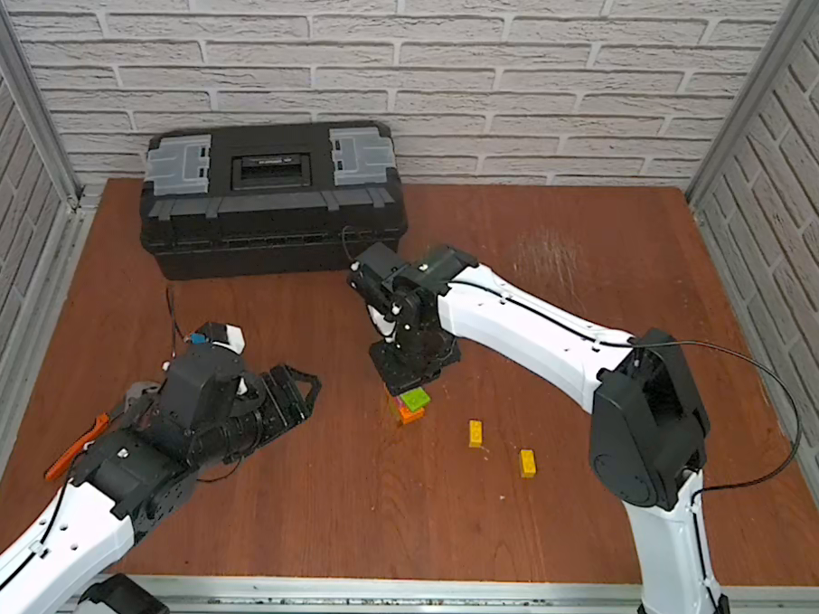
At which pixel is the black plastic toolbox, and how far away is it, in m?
(322, 197), 0.986 m
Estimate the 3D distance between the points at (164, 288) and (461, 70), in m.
0.608
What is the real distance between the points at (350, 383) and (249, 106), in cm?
50.1
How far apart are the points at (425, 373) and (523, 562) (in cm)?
27.7
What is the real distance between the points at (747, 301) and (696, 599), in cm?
65.2
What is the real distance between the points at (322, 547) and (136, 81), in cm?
77.7
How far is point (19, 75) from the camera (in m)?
1.036
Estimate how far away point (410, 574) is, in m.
0.823
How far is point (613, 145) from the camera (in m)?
1.189
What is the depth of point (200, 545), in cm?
83.8
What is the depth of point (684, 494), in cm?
56.4
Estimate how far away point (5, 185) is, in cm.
104.5
